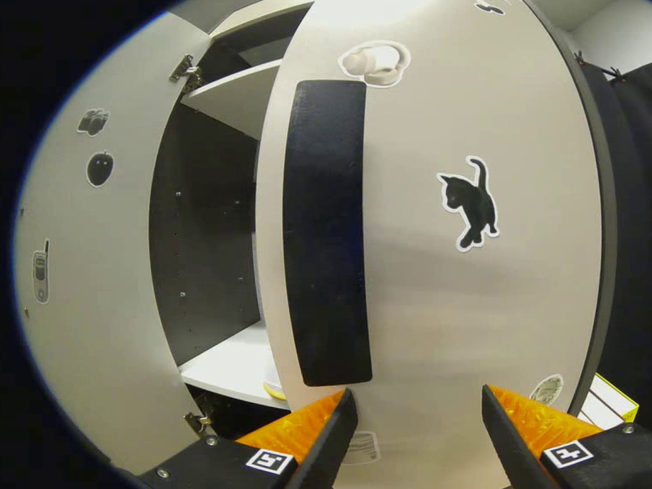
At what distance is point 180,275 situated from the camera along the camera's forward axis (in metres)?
0.39

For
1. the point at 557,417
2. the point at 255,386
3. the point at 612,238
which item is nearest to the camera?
the point at 557,417

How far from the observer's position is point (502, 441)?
0.227 feet

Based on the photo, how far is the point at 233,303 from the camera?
52.2 centimetres

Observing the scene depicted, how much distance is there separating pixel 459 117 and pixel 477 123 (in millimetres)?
13

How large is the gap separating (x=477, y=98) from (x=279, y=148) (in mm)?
133

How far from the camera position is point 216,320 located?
0.46 metres

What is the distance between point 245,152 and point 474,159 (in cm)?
52.0

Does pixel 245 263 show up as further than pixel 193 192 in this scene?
Yes

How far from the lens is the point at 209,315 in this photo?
0.45 meters

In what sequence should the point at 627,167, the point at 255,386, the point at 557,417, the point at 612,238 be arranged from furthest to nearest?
the point at 627,167 > the point at 255,386 > the point at 612,238 > the point at 557,417

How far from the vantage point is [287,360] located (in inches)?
5.75

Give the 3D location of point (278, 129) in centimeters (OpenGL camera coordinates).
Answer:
(-3.2, 7.2, -14.1)

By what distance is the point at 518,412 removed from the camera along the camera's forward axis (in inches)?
3.00

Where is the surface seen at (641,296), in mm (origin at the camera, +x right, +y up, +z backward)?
(791, -139, -319)

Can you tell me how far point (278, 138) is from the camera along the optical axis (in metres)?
0.14

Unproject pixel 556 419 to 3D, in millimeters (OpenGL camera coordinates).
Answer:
(88, -85, -58)

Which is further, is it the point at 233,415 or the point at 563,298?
the point at 233,415

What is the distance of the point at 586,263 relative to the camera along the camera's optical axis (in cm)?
13.5

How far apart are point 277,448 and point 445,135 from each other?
7.94 inches

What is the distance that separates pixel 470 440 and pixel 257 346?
0.39m

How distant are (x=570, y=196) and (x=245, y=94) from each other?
0.46 meters

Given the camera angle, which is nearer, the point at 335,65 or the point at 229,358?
the point at 335,65
